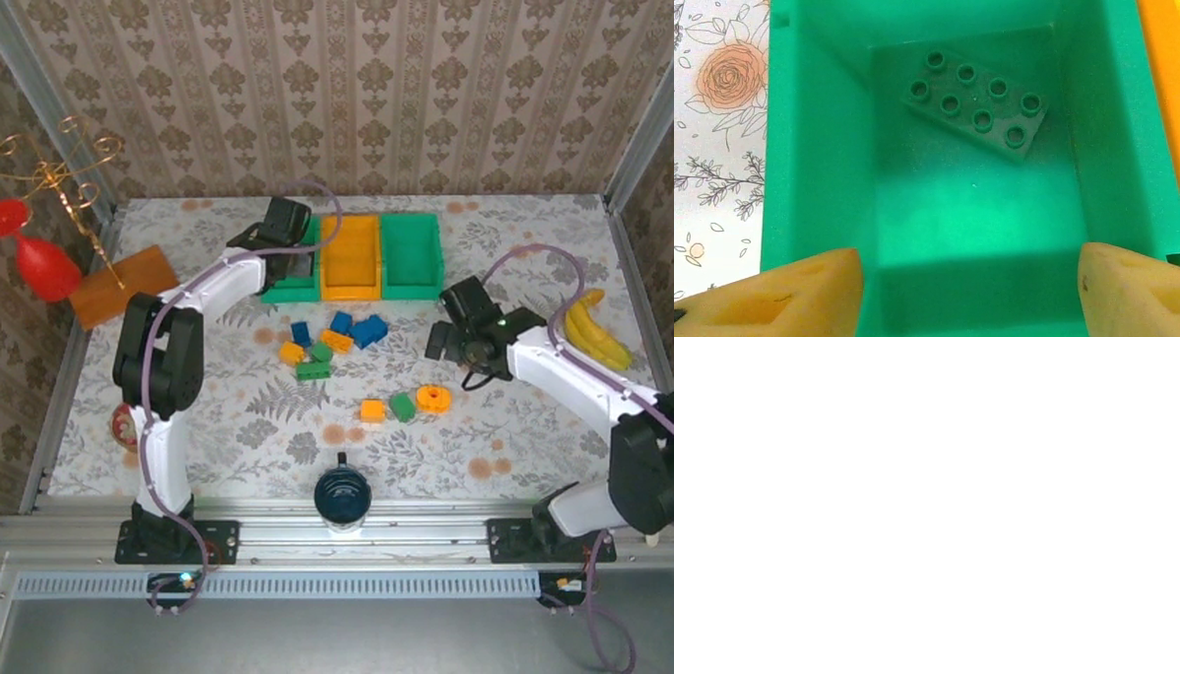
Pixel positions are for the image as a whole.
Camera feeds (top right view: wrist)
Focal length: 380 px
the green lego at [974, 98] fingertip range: 0.097m.
